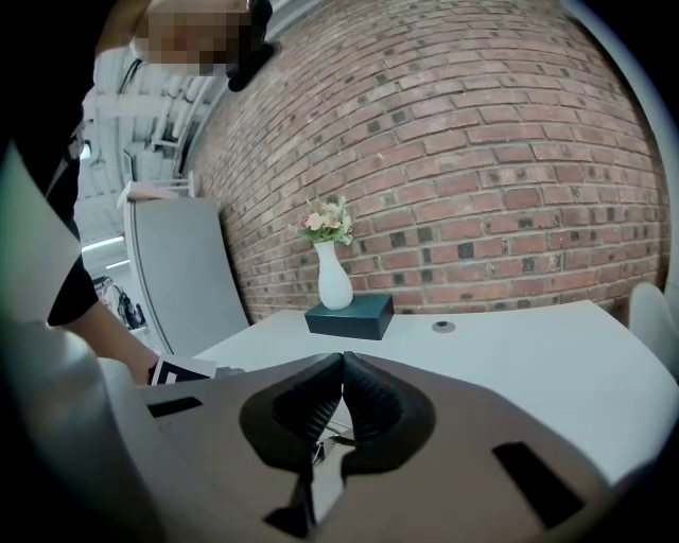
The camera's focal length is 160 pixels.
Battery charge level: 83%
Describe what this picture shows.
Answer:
A wide-angle view past a gripper's closed black fingers shows a white table against a brick wall, with a white vase of flowers standing on a dark teal box and a person partly visible at the left.
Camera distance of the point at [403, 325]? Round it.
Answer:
roughly 17 inches
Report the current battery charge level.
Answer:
83%
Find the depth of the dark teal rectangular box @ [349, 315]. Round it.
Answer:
roughly 17 inches
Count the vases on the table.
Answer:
One vase
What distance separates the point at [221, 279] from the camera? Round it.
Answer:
roughly 34 inches
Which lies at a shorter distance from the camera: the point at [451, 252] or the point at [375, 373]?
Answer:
the point at [375, 373]
